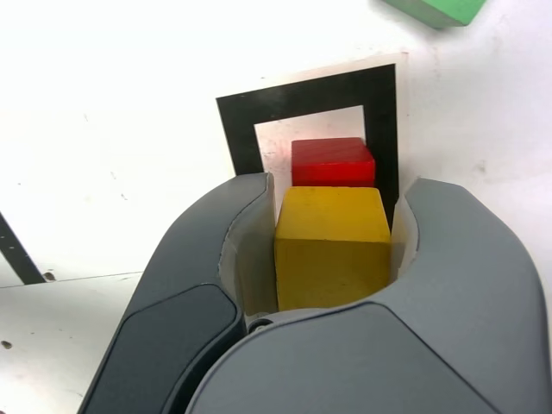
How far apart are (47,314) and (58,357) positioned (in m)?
0.06

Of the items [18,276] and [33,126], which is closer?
[33,126]

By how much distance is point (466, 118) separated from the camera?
18.5 centimetres

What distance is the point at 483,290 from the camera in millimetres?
63

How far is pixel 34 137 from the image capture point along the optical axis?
204mm

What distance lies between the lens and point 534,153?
0.629 ft

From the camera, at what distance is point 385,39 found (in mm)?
169

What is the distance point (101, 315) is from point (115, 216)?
100 millimetres

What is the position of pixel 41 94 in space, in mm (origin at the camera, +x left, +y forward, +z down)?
(133, 192, -65)

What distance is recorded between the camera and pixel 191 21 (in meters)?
0.17

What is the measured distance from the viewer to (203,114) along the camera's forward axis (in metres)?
0.19

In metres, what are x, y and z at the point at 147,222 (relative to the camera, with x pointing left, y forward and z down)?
(0.085, 0.228, 0.010)

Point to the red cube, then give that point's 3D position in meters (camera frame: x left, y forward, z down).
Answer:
(332, 161), at (-0.028, 0.161, -0.022)

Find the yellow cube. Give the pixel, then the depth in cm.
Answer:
(332, 246), 11.5 cm

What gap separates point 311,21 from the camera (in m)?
0.17

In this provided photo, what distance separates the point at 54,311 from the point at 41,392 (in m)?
0.12

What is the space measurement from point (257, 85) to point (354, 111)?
0.06m

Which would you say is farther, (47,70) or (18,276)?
(18,276)

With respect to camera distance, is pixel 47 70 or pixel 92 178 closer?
pixel 47 70
